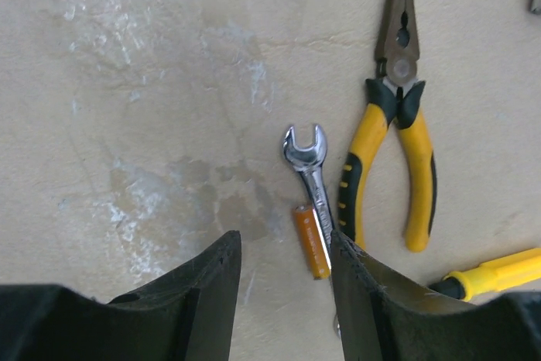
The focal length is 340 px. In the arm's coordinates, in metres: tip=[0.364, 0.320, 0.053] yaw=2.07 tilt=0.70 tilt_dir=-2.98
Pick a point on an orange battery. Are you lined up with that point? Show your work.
Orange battery: pixel (305, 218)
Where the gripper would land if lowered vertically: (269, 218)
Error right in the image ≈ 0.018 m
Error up in the image ≈ 0.000 m
Image right, in the arm's axes = (cos(yaw), sin(yaw)) = (cos(2.07), sin(2.07)) = (-0.479, 0.878)
Image up, in the arm's axes = (-sin(yaw), cos(yaw)) = (-0.878, -0.479)
Move = error right × image right + error up × image up = 0.018 × (-0.479, 0.878) + 0.000 × (-0.878, -0.479) = (-0.009, 0.016) m
New position = tip + move = (0.364, 0.320) + (-0.009, 0.016) = (0.355, 0.336) m
Length of the move = √((-0.009)² + 0.016²) = 0.018 m
Lined up (within 0.02 m)? 0.018 < 0.02, so yes
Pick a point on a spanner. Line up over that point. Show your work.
Spanner: pixel (305, 159)
Where the gripper would land if lowered vertically: (269, 218)
Error right in the image ≈ 0.019 m
Error up in the image ≈ 0.032 m
Image right, in the arm's axes = (cos(yaw), sin(yaw)) = (cos(2.07), sin(2.07)) = (-0.479, 0.878)
Image up, in the arm's axes = (-sin(yaw), cos(yaw)) = (-0.878, -0.479)
Move = error right × image right + error up × image up = 0.019 × (-0.479, 0.878) + 0.032 × (-0.878, -0.479) = (-0.037, 0.001) m
New position = tip + move = (0.364, 0.320) + (-0.037, 0.001) = (0.327, 0.321) m
Length of the move = √((-0.037)² + 0.001²) = 0.037 m
Already lined up (within 0.02 m)? 0.037 ≥ 0.02, so no
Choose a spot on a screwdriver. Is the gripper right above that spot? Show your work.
Screwdriver: pixel (510, 271)
Where the gripper would land if lowered vertically: (269, 218)
Error right in the image ≈ 0.158 m
Error up in the image ≈ -0.045 m
Image right, in the arm's axes = (cos(yaw), sin(yaw)) = (cos(2.07), sin(2.07)) = (-0.479, 0.878)
Image up, in the arm's axes = (-sin(yaw), cos(yaw)) = (-0.878, -0.479)
Move = error right × image right + error up × image up = 0.158 × (-0.479, 0.878) + (-0.045) × (-0.878, -0.479) = (-0.036, 0.160) m
New position = tip + move = (0.364, 0.320) + (-0.036, 0.160) = (0.328, 0.480) m
Length of the move = √((-0.036)² + 0.160²) = 0.164 m
Lined up (within 0.02 m)? 0.164 ≥ 0.02, so no
